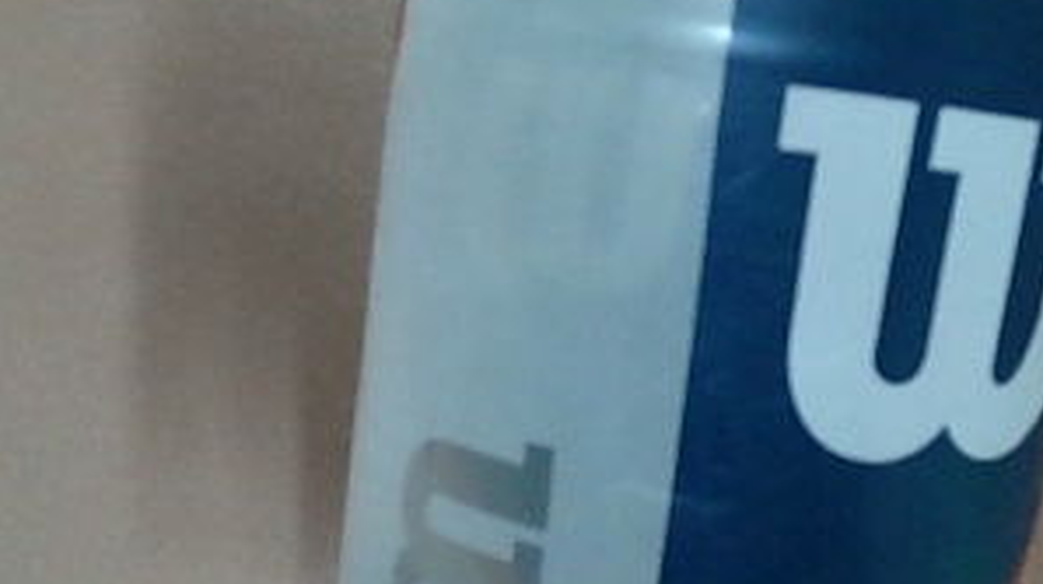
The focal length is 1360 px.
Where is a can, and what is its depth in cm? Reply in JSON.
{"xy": [757, 92], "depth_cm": 10.7}
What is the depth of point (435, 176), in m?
0.121
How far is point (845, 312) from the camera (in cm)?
11.1
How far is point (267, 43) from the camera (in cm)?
17.9
